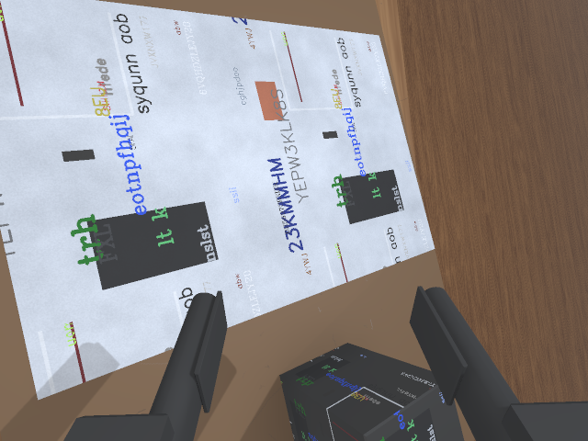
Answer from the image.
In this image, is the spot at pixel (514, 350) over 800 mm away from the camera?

Yes.

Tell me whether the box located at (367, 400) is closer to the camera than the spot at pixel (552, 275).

Yes.

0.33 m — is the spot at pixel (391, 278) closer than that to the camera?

Yes.

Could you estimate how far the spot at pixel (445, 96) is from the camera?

Close to 134.5 cm.

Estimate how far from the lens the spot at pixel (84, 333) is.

The spot at pixel (84, 333) sits about 15.9 cm away.

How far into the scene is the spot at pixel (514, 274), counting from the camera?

Looks like 139.9 cm.

